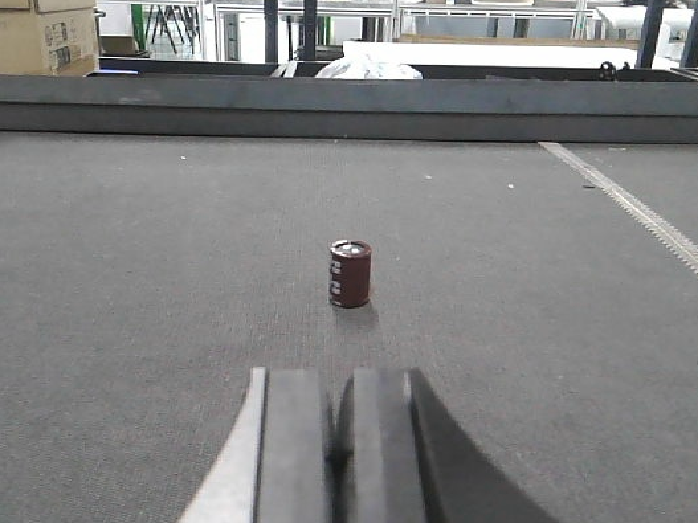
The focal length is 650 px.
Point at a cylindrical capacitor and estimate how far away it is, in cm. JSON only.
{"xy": [350, 254], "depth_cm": 46.4}
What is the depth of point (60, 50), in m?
0.998
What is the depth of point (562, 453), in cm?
34.2
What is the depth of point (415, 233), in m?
0.615
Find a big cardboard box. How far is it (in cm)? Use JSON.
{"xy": [5, 41], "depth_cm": 92.4}
